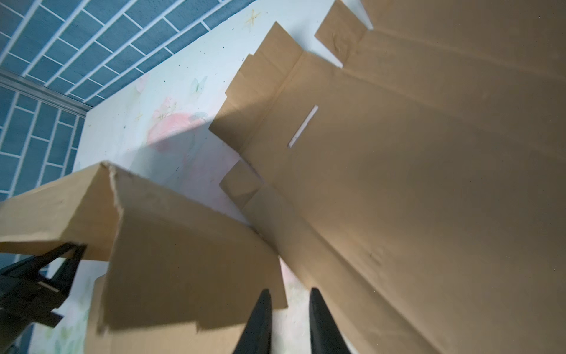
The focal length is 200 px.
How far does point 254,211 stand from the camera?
25.7cm

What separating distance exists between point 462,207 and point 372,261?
0.085 metres

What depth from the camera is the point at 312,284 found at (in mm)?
205

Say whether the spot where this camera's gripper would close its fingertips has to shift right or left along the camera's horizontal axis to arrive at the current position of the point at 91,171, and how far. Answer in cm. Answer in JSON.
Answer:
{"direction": "left", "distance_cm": 13.6}

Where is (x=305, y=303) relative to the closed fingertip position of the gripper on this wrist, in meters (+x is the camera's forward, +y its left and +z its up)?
(0.111, -0.019, -0.062)

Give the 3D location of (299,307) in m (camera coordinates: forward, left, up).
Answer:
(0.207, -0.011, -0.119)

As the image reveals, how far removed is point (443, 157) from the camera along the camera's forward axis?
0.177 metres

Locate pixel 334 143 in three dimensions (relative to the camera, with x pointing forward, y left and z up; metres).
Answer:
(0.226, -0.052, 0.044)

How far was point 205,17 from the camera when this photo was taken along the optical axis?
407 mm

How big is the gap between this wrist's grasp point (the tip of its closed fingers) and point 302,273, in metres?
0.124

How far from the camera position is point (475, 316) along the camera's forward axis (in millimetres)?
147

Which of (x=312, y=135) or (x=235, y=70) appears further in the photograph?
(x=235, y=70)

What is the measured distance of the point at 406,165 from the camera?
0.189 m

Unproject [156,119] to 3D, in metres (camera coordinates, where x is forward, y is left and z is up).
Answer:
(0.424, 0.280, 0.131)

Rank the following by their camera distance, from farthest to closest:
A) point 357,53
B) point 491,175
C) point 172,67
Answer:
1. point 172,67
2. point 357,53
3. point 491,175

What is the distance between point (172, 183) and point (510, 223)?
1.386 ft

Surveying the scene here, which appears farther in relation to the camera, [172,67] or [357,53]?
[172,67]

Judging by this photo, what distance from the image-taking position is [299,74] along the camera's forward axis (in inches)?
10.44

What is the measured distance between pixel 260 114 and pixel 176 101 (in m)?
0.239

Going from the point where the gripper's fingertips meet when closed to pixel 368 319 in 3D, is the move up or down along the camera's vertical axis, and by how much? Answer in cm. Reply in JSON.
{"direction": "down", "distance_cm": 6.0}

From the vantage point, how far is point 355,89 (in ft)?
0.745

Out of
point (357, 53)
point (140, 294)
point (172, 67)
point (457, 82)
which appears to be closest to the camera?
point (140, 294)

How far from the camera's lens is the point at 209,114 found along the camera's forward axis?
34.5 cm

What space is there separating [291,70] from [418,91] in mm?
152

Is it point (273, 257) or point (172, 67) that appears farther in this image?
point (172, 67)

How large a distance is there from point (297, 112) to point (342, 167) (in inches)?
3.62

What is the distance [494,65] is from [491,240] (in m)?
0.140
